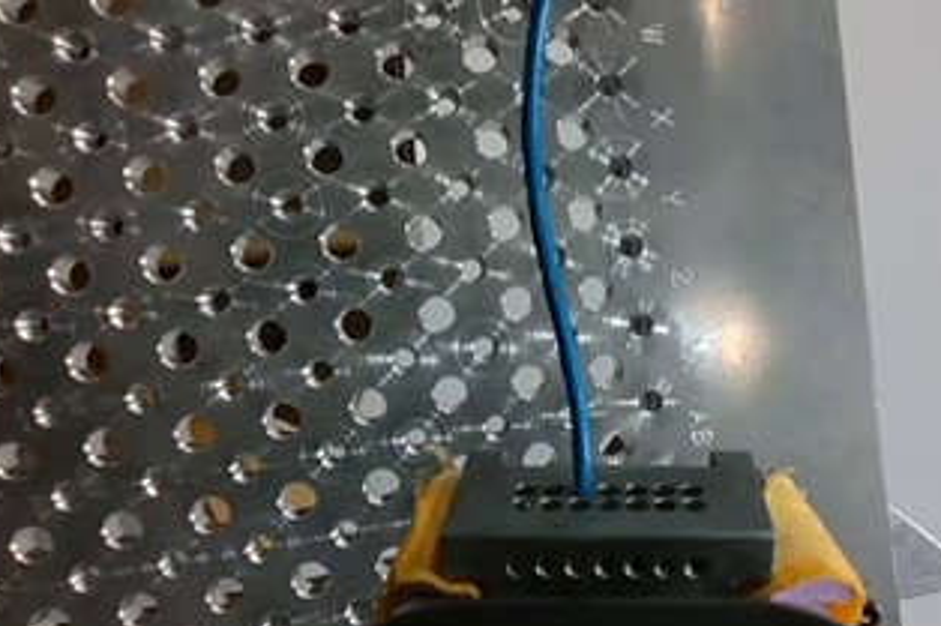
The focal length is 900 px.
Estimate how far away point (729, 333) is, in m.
0.234
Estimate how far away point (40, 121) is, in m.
0.202
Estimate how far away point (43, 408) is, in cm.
20.7
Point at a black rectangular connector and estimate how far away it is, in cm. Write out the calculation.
Position in the image: (672, 537)
Endpoints: (448, 524), (768, 524)
Apparent size = 768 − 448 = 320 px
Real size ≈ 3.9 cm
Depth = focal length × real size ÷ apparent size = 900 × 3.9 ÷ 320 = 11.0 cm
